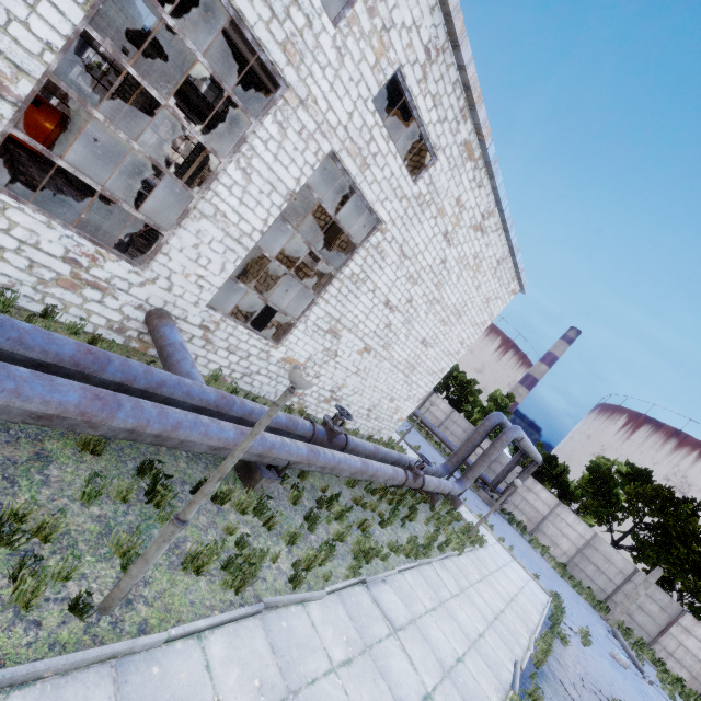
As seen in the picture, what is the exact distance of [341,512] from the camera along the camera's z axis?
28.8ft

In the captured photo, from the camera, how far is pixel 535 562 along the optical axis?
21391mm

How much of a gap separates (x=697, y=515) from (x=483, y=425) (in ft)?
71.6

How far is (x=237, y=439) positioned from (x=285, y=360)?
5.88 m

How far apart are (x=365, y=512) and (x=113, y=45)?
144ft

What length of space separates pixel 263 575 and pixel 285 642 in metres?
0.99

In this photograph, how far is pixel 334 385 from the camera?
46.1 ft

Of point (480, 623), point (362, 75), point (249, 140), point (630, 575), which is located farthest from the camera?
point (630, 575)

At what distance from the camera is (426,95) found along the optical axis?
30.8 ft

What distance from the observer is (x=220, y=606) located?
15.4 ft

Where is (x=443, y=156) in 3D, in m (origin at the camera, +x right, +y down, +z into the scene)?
(2.86, -6.00, 10.81)

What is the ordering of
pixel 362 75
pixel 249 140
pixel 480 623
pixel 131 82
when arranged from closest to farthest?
1. pixel 249 140
2. pixel 362 75
3. pixel 480 623
4. pixel 131 82

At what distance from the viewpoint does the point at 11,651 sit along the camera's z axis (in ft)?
9.89

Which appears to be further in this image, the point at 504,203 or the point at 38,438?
the point at 504,203

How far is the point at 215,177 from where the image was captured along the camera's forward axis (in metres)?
7.74

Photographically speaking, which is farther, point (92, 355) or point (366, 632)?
point (366, 632)

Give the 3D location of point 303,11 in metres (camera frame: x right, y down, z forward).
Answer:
(-0.92, -6.67, 6.89)

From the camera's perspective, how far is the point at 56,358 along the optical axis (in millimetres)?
4641

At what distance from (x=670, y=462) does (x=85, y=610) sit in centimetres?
9880

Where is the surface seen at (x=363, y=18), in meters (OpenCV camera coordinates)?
(0.27, -7.15, 7.54)

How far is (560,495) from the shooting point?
31.7 m

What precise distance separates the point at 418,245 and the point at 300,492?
8.96 metres

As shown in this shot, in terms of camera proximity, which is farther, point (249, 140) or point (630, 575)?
point (630, 575)
